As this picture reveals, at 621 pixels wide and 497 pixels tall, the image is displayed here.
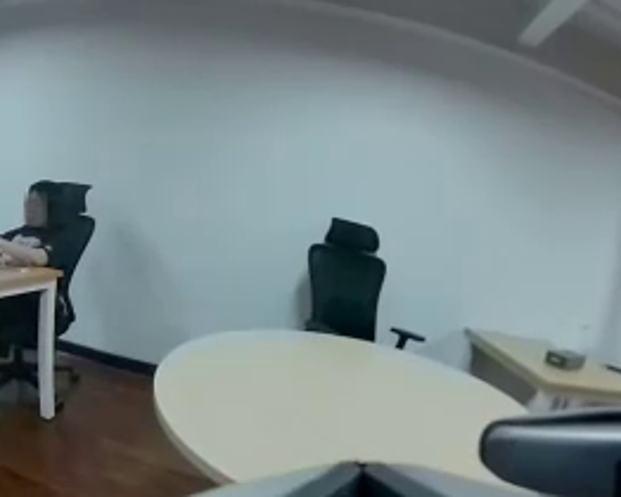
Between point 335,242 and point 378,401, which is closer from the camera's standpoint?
point 378,401

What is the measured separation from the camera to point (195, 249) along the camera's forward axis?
1.900 metres

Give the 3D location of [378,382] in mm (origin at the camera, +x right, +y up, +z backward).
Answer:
(169, -337, -850)

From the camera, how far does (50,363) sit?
51.21 inches

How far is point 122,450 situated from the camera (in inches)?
48.38

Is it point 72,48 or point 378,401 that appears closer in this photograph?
point 378,401

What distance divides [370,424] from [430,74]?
1.841 metres

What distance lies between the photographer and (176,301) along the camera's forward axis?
1.908 metres

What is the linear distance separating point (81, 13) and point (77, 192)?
4.248 feet

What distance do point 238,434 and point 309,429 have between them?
128 mm

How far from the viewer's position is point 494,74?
1.797 m

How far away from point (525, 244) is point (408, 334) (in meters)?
0.869

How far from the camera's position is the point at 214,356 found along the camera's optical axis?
32.22 inches

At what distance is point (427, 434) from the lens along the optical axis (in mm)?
613

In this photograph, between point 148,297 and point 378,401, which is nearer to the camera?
point 378,401

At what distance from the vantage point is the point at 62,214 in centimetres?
154.1

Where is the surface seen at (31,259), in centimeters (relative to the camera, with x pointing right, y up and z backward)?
(-116.8, -1.8, -131.9)

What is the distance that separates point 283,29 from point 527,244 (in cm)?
180.4

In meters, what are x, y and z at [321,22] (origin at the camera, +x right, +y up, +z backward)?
(0.043, 1.254, -1.842)

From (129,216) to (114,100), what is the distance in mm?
686

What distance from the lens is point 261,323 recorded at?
189.1cm
